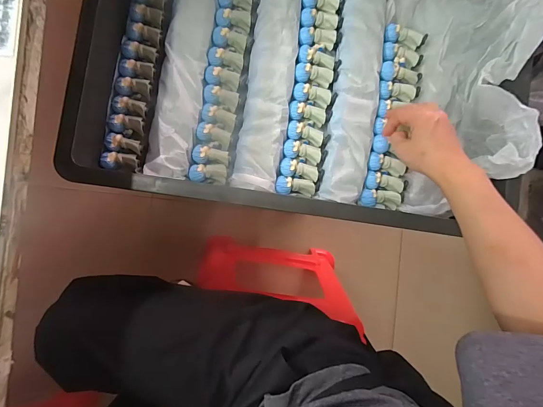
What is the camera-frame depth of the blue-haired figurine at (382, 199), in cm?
47.2
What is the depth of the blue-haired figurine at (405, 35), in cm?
48.7
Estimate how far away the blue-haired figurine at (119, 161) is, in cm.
45.1
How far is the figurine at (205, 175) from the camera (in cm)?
46.6
